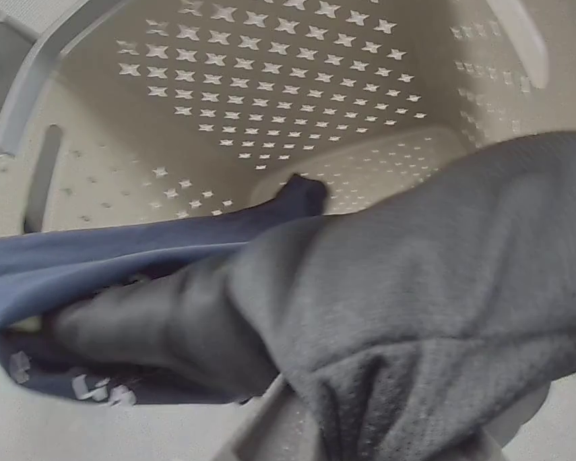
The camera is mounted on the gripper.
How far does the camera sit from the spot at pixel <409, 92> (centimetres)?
Around 35.1 cm.
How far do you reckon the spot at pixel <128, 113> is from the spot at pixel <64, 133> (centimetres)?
Around 7.6 cm.
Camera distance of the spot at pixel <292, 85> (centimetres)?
Around 35.7 cm.
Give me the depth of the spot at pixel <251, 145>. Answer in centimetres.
Around 46.0 cm.
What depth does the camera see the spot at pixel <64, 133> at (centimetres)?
Around 30.5 cm.
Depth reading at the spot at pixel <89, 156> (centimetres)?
Around 32.9 cm.
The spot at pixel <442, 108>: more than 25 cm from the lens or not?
Yes.
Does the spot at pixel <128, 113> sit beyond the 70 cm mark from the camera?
No.
